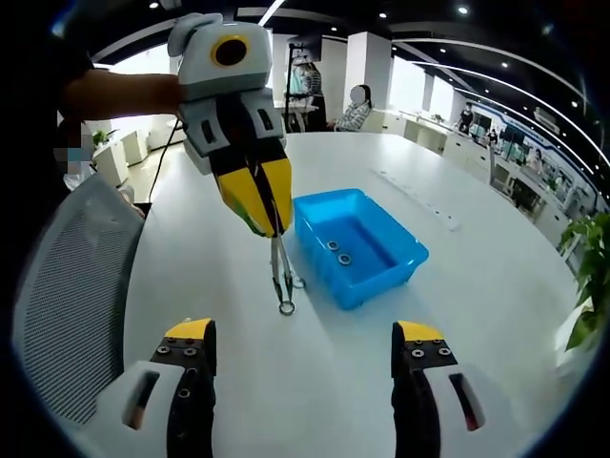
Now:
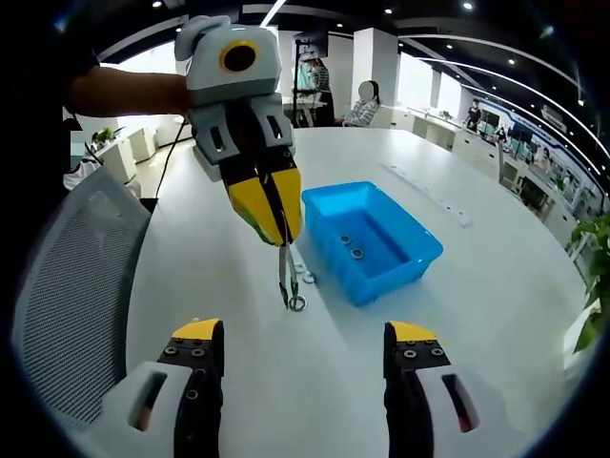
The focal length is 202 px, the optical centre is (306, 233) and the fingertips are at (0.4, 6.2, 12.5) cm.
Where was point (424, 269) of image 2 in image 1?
[410, 273]
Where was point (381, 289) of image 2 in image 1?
[368, 293]
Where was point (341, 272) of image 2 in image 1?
[329, 277]
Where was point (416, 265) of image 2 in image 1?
[402, 270]
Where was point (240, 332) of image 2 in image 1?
[232, 336]
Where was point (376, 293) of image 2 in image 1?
[363, 297]
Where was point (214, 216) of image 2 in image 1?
[206, 222]
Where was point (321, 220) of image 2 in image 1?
[310, 228]
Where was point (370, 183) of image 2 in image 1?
[358, 190]
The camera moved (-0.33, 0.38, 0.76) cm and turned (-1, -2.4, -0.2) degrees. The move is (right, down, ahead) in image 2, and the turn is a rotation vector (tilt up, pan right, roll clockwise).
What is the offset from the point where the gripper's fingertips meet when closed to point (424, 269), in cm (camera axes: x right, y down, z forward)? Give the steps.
Match in image 1: (410, 273)
Lens distortion: too large to triangulate
Estimated depth ≈ 20.8 cm
Right of the camera ≈ 14.1 cm
Down from the camera ≈ 4.3 cm
From the fingertips = (right, down, depth) - fingertips = (14.1, 4.3, 20.8) - (0.4, 6.2, 12.5) = (13.7, -1.9, 8.3) cm
Would the fingertips close on that exact spot? no
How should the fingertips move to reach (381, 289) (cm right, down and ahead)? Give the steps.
Match in image 1: (368, 293)
Lens distortion: small
Without the rotation = (368, 293) rotated by (1, 2.4, 0.2) degrees = (377, 290)
Disparity in x = 377 - 381 = -4 px, too small to triangulate
Estimated depth ≈ 18.6 cm
Right of the camera ≈ 7.5 cm
Down from the camera ≈ 5.6 cm
From the fingertips = (right, down, depth) - fingertips = (7.5, 5.6, 18.6) - (0.4, 6.2, 12.5) = (7.1, -0.6, 6.1) cm
Would the fingertips close on that exact spot? no
